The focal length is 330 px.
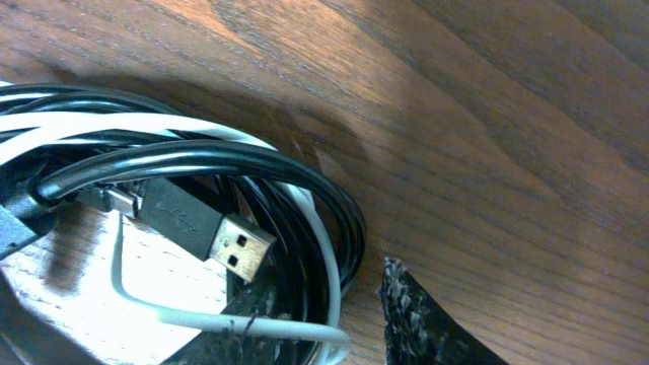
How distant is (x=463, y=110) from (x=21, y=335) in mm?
144

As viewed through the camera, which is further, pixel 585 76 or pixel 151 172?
pixel 585 76

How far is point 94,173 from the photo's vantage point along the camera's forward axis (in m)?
0.076

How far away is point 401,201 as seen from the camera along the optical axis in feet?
0.326

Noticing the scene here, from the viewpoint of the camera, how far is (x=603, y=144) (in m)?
0.103

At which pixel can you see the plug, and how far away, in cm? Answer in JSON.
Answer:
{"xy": [228, 243], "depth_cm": 8.5}

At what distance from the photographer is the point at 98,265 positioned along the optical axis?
0.093 meters

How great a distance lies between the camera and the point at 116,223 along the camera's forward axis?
92 mm

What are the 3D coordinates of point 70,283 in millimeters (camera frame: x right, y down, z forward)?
(-72, 29, 93)

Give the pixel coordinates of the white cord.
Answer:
(152,128)

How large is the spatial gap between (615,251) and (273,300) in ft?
0.370

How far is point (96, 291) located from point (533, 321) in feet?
0.450

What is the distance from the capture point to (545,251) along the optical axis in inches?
4.17

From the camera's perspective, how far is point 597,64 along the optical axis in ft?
0.329

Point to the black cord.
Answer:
(349, 238)

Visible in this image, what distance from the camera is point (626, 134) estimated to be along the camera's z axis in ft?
0.340

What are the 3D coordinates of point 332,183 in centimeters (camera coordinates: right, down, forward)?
(0.3, 0.1, 9.1)

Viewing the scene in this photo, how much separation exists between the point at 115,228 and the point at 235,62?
0.190 ft

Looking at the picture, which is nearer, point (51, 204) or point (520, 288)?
point (51, 204)
